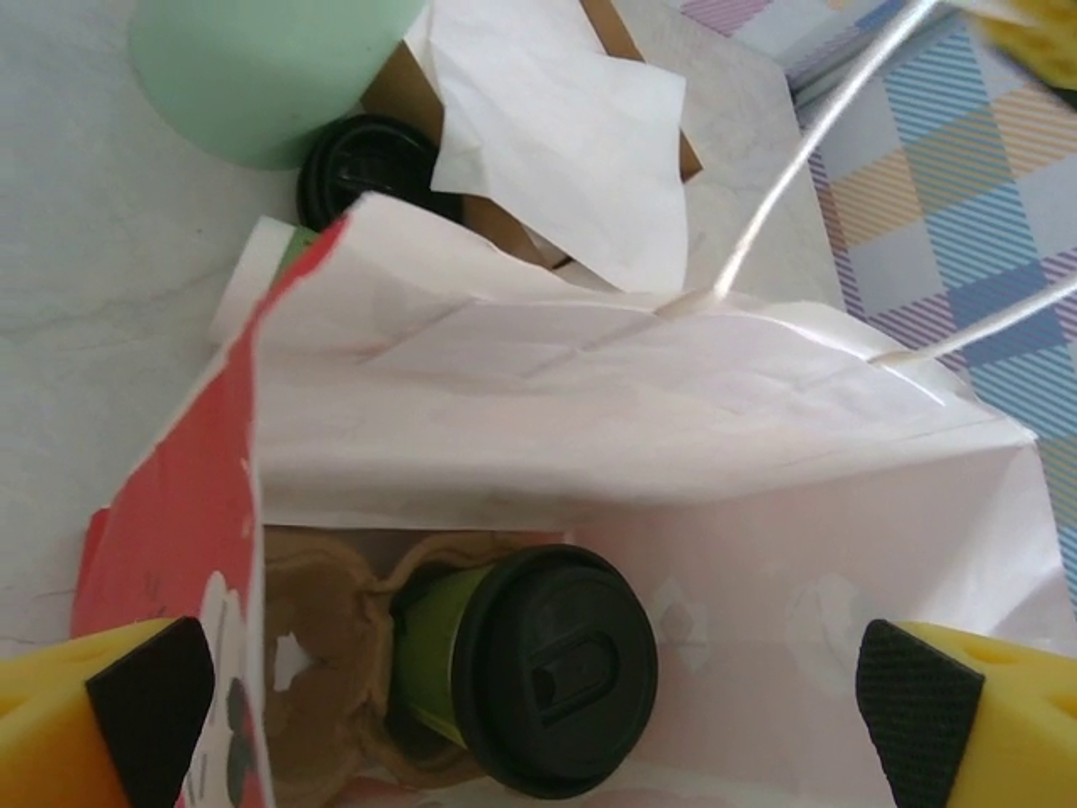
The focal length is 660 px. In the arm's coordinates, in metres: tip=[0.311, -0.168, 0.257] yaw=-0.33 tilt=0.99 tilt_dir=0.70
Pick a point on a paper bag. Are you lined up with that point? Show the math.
Paper bag: pixel (786, 492)
Spot straight below the gripper: (172, 650)
Offset right in the image ≈ 0.155 m
Offset up in the image ≈ 0.052 m
Image right, in the arm's axes = (cos(yaw), sin(yaw)) = (cos(-0.33), sin(-0.33)) = (0.946, -0.324)
Image up, in the arm's axes = (-sin(yaw), cos(yaw)) = (0.324, 0.946)
Move = offset right * image right + offset up * image up = 0.155 * (0.946, -0.324) + 0.052 * (0.324, 0.946) = (0.163, -0.001) m
Target = tip + move = (0.311, -0.168) + (0.163, -0.001) = (0.474, -0.169) m
Distance to move = sqrt(0.163^2 + (-0.001)^2) = 0.163 m
Lined up (within 0.02 m)? 0.163 >= 0.02, so no
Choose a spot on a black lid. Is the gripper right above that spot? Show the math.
Black lid: pixel (556, 657)
Spot straight below the gripper: (172, 650)
Offset right in the image ≈ 0.096 m
Offset up in the image ≈ -0.003 m
Image right, in the arm's axes = (cos(yaw), sin(yaw)) = (cos(-0.33), sin(-0.33)) = (0.946, -0.324)
Image up, in the arm's axes = (-sin(yaw), cos(yaw)) = (0.324, 0.946)
Move = offset right * image right + offset up * image up = 0.096 * (0.946, -0.324) + (-0.003) * (0.324, 0.946) = (0.090, -0.034) m
Target = tip + move = (0.311, -0.168) + (0.090, -0.034) = (0.401, -0.202) m
Distance to move = sqrt(0.090^2 + (-0.034)^2) = 0.096 m
Lined up (within 0.02 m)? 0.096 >= 0.02, so no
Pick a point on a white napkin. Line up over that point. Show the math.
White napkin: pixel (562, 133)
Spot straight below the gripper: (172, 650)
Offset right in the image ≈ 0.170 m
Offset up in the image ≈ 0.315 m
Image right, in the arm's axes = (cos(yaw), sin(yaw)) = (cos(-0.33), sin(-0.33)) = (0.946, -0.324)
Image up, in the arm's axes = (-sin(yaw), cos(yaw)) = (0.324, 0.946)
Move = offset right * image right + offset up * image up = 0.170 * (0.946, -0.324) + 0.315 * (0.324, 0.946) = (0.263, 0.243) m
Target = tip + move = (0.311, -0.168) + (0.263, 0.243) = (0.574, 0.075) m
Distance to move = sqrt(0.263^2 + 0.243^2) = 0.358 m
Lined up already (within 0.02 m)? 0.358 >= 0.02, so no
